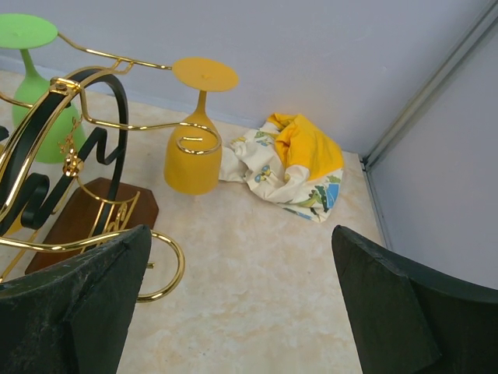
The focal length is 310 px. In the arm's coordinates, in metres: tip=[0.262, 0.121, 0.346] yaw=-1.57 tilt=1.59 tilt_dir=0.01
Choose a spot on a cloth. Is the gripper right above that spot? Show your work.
Cloth: pixel (288, 161)
Spot straight below the gripper: (180, 369)
Offset right in the image: about 0.146 m
Offset up in the image: about 0.335 m
Image right, in the arm's axes = (cos(yaw), sin(yaw)) = (cos(-1.57), sin(-1.57)) = (0.001, -1.000)
Image up, in the arm's axes = (-sin(yaw), cos(yaw)) = (1.000, 0.001)
Move = offset right * image right + offset up * image up = 0.146 * (0.001, -1.000) + 0.335 * (1.000, 0.001) = (0.335, -0.146) m
New position = tip + move = (0.262, 0.121) + (0.335, -0.146) = (0.597, -0.025) m
Length of the move = sqrt(0.335^2 + (-0.146)^2) = 0.365 m
Lined up (within 0.02 m)? 0.365 >= 0.02, so no
